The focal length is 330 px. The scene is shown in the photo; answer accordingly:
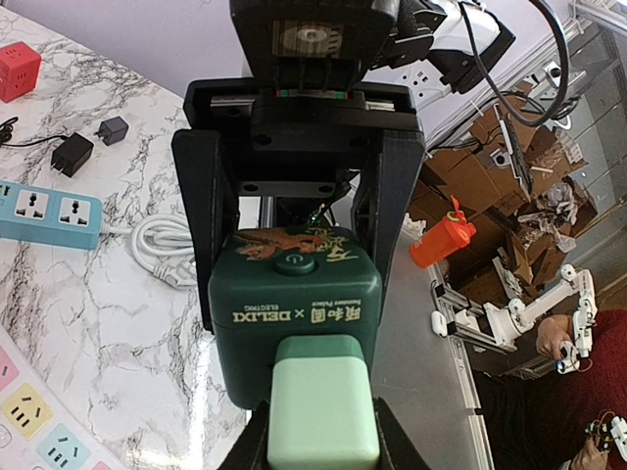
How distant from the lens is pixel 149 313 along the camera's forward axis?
0.313 meters

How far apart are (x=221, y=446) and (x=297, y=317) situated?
0.896 feet

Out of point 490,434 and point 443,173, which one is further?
point 443,173

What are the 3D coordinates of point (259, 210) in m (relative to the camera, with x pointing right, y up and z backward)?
(-0.099, 0.052, -0.533)

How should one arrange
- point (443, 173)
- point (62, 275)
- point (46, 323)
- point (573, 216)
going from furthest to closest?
point (573, 216) > point (443, 173) > point (62, 275) > point (46, 323)

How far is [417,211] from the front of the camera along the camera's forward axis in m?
2.588

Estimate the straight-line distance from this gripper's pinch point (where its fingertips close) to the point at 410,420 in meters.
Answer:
0.484

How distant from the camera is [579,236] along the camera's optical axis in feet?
9.620

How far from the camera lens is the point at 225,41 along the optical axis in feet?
1.720

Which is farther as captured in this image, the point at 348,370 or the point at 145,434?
the point at 145,434

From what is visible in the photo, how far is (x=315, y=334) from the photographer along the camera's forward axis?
102mm

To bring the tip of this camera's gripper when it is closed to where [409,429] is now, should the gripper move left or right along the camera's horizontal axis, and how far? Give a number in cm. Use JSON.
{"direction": "right", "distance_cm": 14.7}

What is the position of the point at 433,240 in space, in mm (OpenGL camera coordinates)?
(287, 3, -804)

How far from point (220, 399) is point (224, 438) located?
4.3cm

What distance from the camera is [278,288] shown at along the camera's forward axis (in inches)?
3.79

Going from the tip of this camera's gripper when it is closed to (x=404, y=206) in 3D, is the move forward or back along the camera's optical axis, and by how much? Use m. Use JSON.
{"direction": "forward", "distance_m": 0.031}

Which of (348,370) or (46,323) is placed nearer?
(348,370)

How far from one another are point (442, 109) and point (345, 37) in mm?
703

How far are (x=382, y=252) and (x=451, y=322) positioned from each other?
710 millimetres

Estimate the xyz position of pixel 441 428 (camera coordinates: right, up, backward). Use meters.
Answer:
(0.226, -0.348, -0.521)

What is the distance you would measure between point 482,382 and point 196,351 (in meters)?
0.798

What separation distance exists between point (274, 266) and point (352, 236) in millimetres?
42

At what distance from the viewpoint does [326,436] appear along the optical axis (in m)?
0.064

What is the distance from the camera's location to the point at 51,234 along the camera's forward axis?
25.7 centimetres

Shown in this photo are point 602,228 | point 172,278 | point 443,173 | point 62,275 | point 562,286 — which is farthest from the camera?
point 602,228

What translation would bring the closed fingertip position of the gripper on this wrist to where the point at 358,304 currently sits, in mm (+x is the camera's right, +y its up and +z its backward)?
(11, 34, -7)

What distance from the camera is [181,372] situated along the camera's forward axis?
30.1cm
